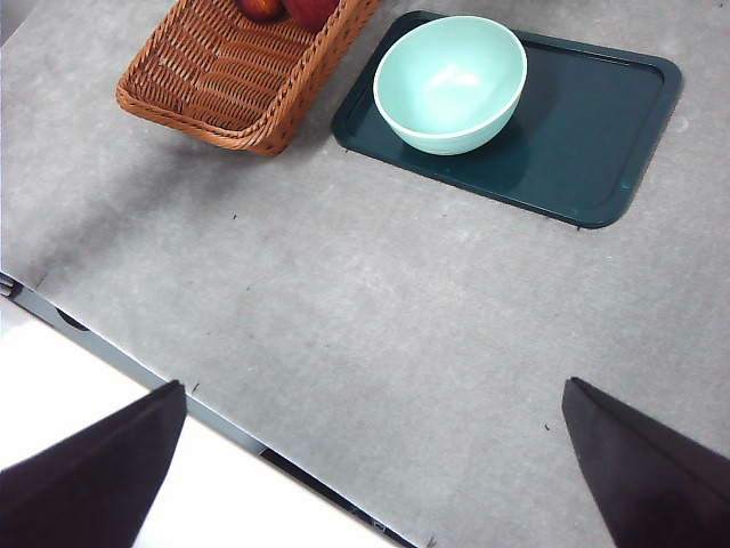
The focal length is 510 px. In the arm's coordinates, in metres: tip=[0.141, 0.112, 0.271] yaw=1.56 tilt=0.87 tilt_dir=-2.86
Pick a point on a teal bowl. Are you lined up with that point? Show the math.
Teal bowl: pixel (449, 80)
Where the gripper would land if lowered vertically: (492, 479)
Gap right in the image ≈ -0.006 m
Gap up in the image ≈ 0.327 m
Image right, in the arm's axes = (cos(yaw), sin(yaw)) = (cos(1.56), sin(1.56)) = (0.011, 1.000)
Image up, in the arm's axes = (-sin(yaw), cos(yaw)) = (-1.000, 0.011)
Move = gap right × image right + gap up × image up = -0.006 × (0.011, 1.000) + 0.327 × (-1.000, 0.011) = (-0.327, -0.002) m
Target = tip + move = (0.141, 0.112) + (-0.327, -0.002) = (-0.186, 0.110) m
Distance to move = √((-0.327)² + (-0.002)²) = 0.327 m
Lined up (within 0.02 m)? 0.327 ≥ 0.02, so no
